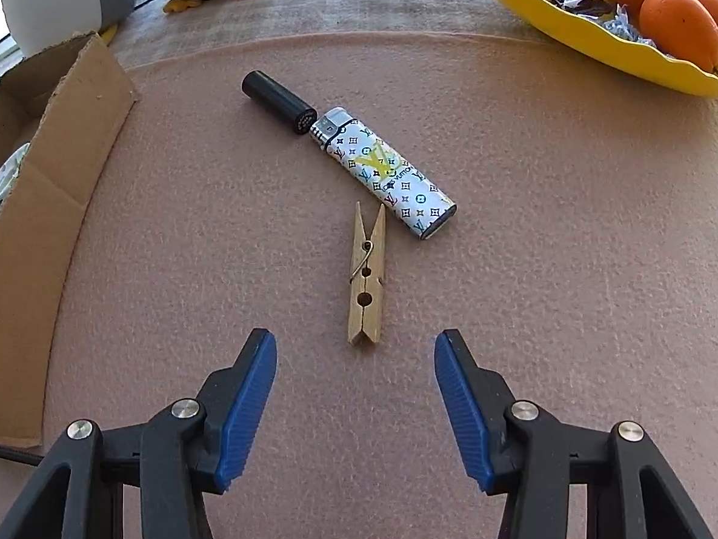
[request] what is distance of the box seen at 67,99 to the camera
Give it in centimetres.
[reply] 15.7 centimetres
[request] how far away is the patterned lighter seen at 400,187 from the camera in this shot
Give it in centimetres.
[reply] 16.3 centimetres
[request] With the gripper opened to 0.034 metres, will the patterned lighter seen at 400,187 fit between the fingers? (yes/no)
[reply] yes
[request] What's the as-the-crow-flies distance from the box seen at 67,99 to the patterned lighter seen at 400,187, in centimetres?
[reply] 19.4 centimetres
